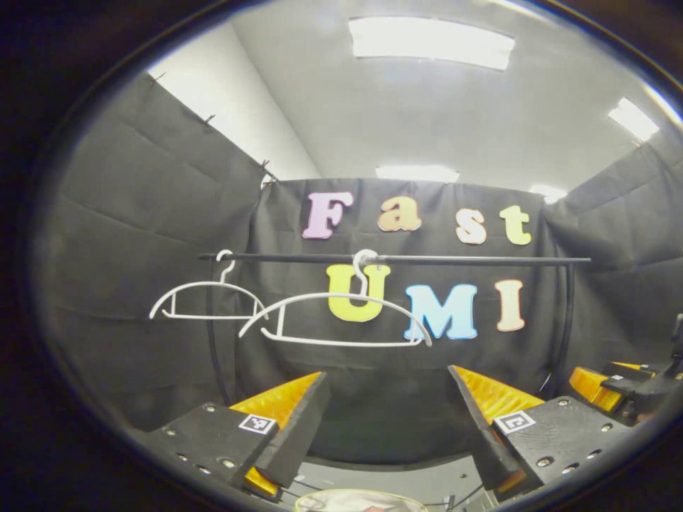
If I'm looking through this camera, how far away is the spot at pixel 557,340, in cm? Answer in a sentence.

The distance between the lens and the spot at pixel 557,340 is 69.0 centimetres.

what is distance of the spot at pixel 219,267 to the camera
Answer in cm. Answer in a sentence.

From where the picture was taken, the spot at pixel 219,267 is about 116.5 centimetres away.

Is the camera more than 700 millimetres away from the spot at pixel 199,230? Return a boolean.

true

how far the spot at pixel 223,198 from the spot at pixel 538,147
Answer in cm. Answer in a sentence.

Taking depth into account, the spot at pixel 223,198 and the spot at pixel 538,147 are 346.9 centimetres apart.

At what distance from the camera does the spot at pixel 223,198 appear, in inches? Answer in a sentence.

The distance from the camera to the spot at pixel 223,198 is 49.7 inches.

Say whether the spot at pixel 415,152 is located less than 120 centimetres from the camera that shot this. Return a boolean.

false

